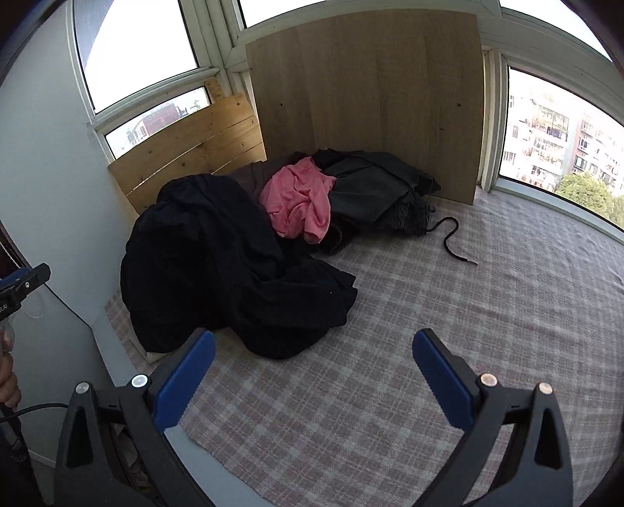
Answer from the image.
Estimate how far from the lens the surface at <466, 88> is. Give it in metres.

0.265 m.

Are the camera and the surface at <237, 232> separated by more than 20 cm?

Yes.

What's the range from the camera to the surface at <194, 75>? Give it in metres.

0.456 m.

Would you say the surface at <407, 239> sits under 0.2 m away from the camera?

No.

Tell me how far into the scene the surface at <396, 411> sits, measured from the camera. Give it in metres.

0.204 m.

